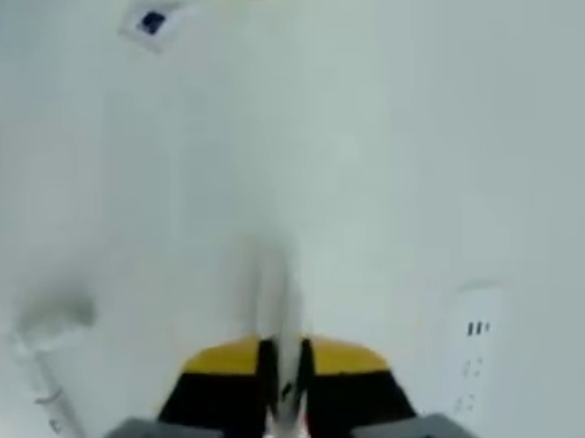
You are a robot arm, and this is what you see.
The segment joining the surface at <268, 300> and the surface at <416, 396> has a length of 0.168 m.
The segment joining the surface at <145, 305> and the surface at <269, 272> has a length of 0.108 m.
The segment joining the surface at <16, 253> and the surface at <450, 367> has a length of 0.426 m.
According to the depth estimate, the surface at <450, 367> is 0.269 m from the camera.
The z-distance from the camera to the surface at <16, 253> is 0.248 m.
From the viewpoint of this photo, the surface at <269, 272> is 0.261 m away.
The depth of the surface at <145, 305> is 0.255 m.
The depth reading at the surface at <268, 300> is 0.261 m.
